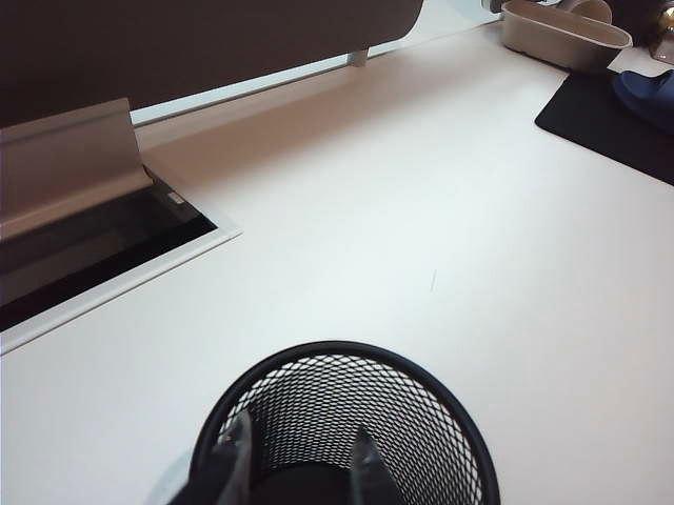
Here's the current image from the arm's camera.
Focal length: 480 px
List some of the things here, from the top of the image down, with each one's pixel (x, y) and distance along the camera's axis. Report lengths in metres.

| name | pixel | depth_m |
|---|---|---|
| beige plastic basket | [562, 38] | 0.675 |
| dark blue object | [651, 99] | 0.599 |
| black mat | [586, 110] | 0.609 |
| black mesh pen holder | [306, 404] | 0.189 |

